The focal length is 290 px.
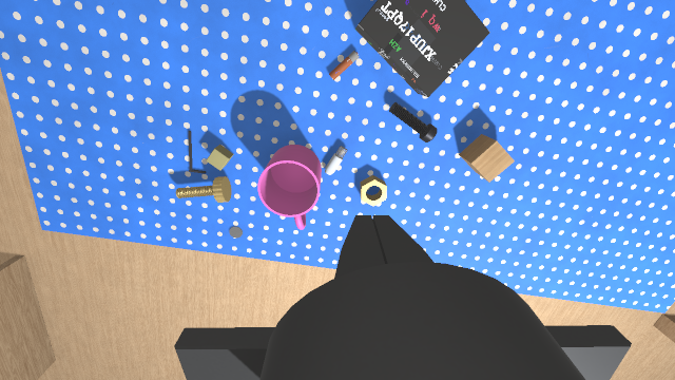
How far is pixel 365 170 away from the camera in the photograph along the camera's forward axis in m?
0.444

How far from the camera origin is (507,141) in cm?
43.1

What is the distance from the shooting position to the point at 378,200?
1.450ft

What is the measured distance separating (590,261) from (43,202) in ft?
3.053

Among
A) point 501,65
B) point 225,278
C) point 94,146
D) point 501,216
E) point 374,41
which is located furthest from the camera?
point 225,278

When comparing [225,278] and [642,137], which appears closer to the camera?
[642,137]

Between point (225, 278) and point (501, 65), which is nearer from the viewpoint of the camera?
point (501, 65)

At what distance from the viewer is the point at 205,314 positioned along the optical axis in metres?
1.518

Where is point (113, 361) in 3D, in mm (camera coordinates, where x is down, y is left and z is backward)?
(979, 1281, -1646)

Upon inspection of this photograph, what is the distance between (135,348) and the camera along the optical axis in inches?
63.35

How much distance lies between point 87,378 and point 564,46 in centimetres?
256.5

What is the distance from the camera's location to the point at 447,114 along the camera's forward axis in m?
0.413

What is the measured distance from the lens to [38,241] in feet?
4.331

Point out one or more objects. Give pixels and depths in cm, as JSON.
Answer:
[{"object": "block", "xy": [219, 157], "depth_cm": 40.7}, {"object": "nut", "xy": [377, 196], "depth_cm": 45.0}, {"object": "bolt", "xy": [415, 122], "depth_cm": 39.8}, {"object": "mug", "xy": [291, 183], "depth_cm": 44.5}, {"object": "box", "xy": [423, 38], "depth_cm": 32.8}, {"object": "battery", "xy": [344, 64], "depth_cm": 37.4}]

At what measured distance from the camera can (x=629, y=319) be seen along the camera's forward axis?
1600mm

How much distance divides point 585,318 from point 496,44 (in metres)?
1.904

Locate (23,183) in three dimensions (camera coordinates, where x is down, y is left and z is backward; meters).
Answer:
(-0.029, 1.315, -1.207)

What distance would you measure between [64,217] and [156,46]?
1.061 ft
